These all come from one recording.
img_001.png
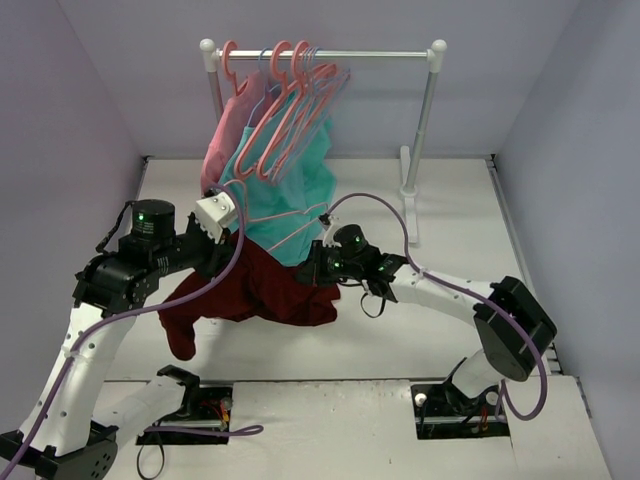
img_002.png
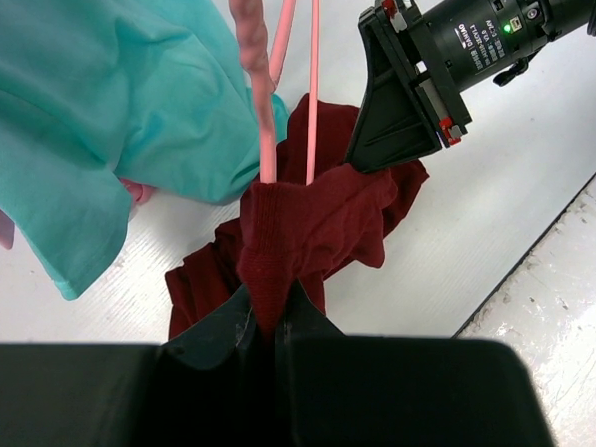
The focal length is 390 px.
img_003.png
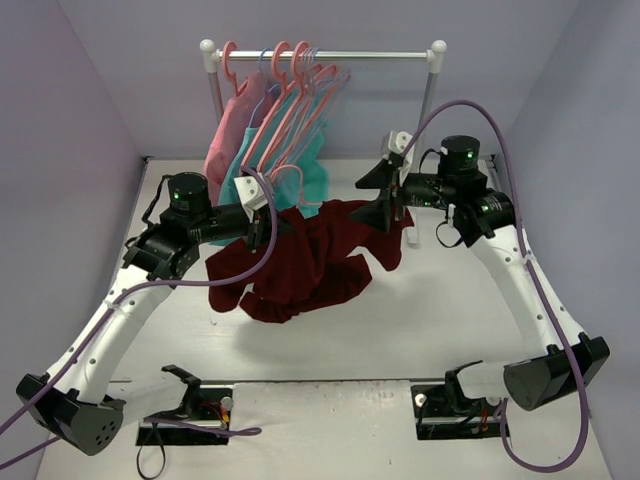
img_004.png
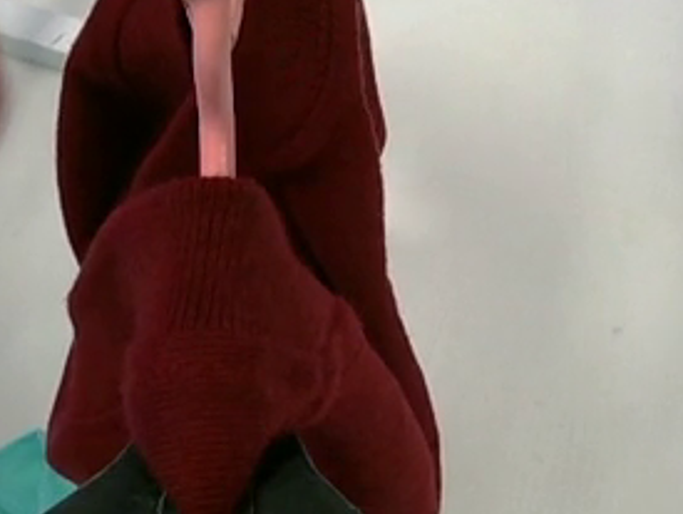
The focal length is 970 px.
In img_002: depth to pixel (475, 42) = 9.0 inches
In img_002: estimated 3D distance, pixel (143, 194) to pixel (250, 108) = 6.2 inches
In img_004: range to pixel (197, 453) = 4.0 inches
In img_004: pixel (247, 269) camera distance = 4.6 inches
